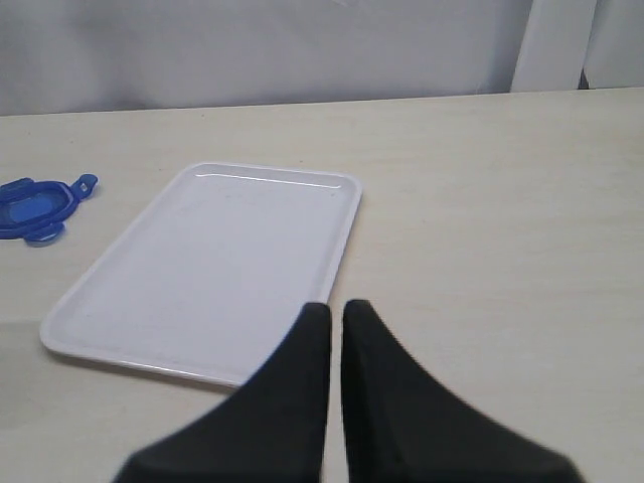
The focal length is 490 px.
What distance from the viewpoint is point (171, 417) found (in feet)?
0.996

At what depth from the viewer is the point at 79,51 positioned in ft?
2.157

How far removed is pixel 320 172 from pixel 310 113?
0.182 m

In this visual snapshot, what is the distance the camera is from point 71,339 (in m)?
0.355

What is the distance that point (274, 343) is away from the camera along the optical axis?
1.140 ft

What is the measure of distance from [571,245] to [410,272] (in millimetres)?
143

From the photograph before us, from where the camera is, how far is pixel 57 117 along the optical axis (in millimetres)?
681

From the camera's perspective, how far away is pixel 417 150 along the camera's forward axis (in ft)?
1.879

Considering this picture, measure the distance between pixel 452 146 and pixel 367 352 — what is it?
52.4 centimetres

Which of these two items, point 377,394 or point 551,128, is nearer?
point 377,394

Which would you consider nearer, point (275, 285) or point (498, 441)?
point (498, 441)

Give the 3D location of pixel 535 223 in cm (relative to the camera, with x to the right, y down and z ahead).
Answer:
(19.4, 0.2, 45.1)

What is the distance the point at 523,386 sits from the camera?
1.025ft

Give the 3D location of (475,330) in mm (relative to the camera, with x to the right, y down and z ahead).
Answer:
(109, 77, 351)

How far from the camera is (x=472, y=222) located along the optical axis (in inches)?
17.92

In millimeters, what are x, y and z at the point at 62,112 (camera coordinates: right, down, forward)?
(-360, -153, 698)

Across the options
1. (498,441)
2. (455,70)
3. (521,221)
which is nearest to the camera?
(498,441)

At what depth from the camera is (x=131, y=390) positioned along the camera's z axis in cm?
32.0

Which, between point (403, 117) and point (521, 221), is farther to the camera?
point (403, 117)

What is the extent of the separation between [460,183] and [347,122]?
0.634 feet

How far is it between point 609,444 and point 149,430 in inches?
10.41

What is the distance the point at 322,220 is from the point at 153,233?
155mm

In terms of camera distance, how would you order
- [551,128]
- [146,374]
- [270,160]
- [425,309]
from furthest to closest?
[551,128] → [270,160] → [425,309] → [146,374]
